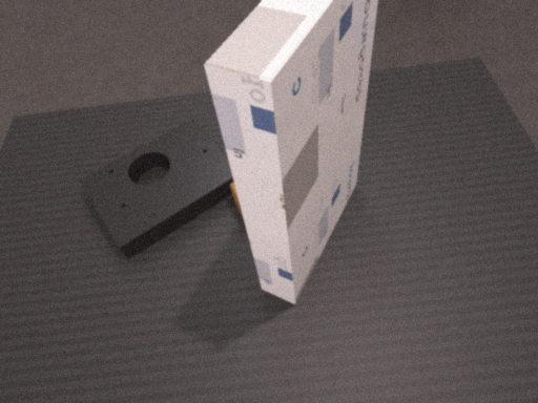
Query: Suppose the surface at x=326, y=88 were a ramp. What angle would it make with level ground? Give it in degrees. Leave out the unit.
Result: 90
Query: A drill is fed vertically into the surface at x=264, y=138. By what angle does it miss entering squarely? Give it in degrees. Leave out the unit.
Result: 90
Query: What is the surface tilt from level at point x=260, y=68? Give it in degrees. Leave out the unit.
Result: 0
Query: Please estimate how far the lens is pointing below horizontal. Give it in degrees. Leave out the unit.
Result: 54
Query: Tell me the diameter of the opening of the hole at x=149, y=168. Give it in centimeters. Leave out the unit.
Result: 3.9
